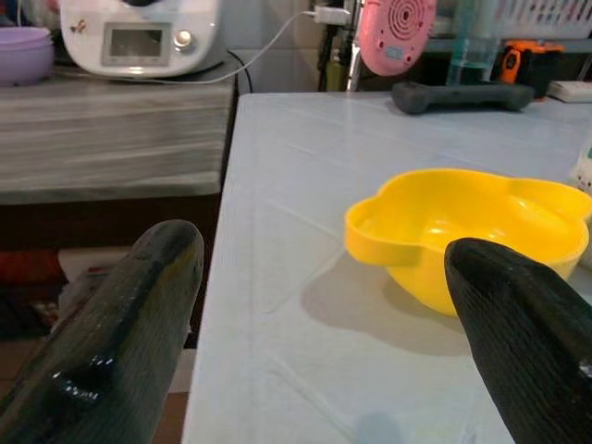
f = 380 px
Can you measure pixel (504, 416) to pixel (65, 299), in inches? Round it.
Around 38 in, point to point.

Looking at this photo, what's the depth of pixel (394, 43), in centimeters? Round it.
It's 58 cm away.

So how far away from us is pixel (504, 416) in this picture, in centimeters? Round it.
About 8 cm from the camera.

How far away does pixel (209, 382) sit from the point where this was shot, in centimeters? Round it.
18 cm or so.

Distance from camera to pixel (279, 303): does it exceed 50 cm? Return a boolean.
False

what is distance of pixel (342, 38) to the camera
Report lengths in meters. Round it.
Roughly 0.69 m.

